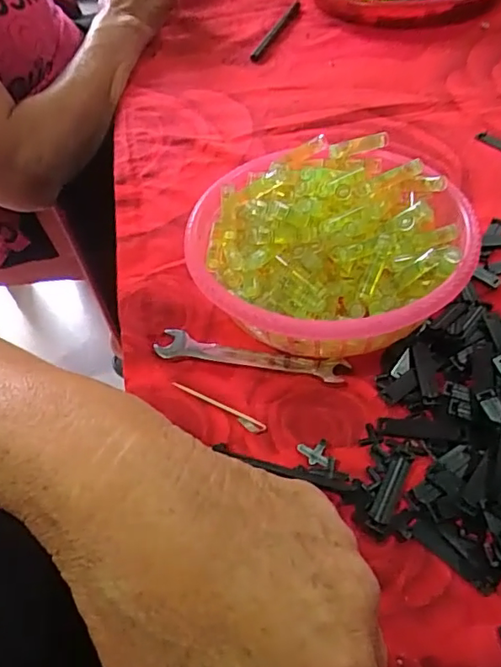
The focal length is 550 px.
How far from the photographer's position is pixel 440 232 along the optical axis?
33.5 cm

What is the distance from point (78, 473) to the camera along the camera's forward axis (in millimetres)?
146

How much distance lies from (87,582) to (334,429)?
0.182 m

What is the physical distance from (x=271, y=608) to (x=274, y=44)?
1.977 ft

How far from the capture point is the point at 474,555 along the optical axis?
0.821 ft

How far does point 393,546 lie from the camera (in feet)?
0.849

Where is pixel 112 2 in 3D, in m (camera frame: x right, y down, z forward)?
(-0.148, -0.354, 0.606)

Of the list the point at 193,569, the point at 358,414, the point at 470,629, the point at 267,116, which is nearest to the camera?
the point at 193,569

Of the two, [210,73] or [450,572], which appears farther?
[210,73]

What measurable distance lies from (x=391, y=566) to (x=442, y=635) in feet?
0.111

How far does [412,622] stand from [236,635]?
0.126 meters

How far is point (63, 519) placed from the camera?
143 millimetres

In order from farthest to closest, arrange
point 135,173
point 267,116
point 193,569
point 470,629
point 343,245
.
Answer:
point 267,116 > point 135,173 > point 343,245 > point 470,629 > point 193,569

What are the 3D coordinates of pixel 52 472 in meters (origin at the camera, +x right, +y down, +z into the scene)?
(-0.053, 0.037, 0.146)

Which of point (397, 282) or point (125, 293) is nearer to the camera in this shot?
point (397, 282)

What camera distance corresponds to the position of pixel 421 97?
1.684 feet

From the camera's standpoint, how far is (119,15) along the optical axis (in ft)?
1.944

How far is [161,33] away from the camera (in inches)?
25.36

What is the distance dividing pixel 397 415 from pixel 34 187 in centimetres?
38.2

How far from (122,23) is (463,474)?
1.825 feet

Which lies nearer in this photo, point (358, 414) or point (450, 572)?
point (450, 572)

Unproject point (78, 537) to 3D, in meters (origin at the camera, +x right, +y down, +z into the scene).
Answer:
(-0.045, 0.054, 0.143)

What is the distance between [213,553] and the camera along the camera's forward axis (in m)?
0.147
